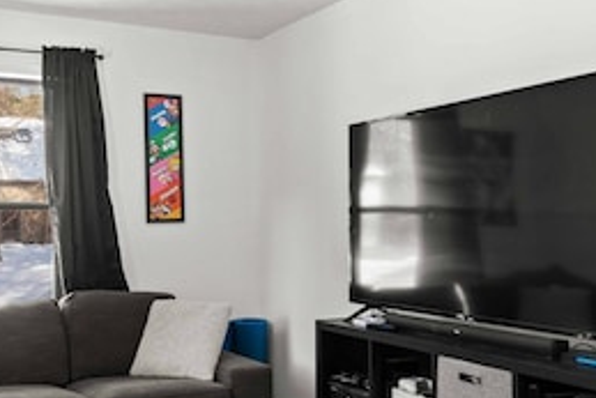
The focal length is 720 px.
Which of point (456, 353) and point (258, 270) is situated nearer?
point (456, 353)

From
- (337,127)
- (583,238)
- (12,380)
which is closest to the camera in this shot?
(583,238)

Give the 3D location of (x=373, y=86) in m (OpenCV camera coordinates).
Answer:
(0.37, -0.60, 3.99)

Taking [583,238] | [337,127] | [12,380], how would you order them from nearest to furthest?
[583,238] < [12,380] < [337,127]

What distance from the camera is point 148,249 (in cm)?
449

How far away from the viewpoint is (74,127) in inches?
163

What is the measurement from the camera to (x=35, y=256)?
4.09m

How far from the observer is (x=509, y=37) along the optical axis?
3281 mm

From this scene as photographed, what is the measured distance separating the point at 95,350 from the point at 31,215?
923mm

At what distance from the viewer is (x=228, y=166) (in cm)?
488

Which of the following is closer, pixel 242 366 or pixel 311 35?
pixel 242 366

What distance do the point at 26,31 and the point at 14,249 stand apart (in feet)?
4.27

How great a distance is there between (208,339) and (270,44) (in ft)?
6.81

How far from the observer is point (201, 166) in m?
4.75

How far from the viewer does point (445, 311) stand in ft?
10.1

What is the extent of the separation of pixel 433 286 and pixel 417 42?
50.3 inches

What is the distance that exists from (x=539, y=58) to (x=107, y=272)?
8.34 ft

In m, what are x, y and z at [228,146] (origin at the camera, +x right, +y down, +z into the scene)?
(-0.49, -0.36, 4.89)

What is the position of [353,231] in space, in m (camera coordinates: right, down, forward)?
(0.25, 0.16, 3.61)

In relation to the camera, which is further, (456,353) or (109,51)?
(109,51)

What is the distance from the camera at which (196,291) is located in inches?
184

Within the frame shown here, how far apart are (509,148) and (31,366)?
2.50 meters

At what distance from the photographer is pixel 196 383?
363cm
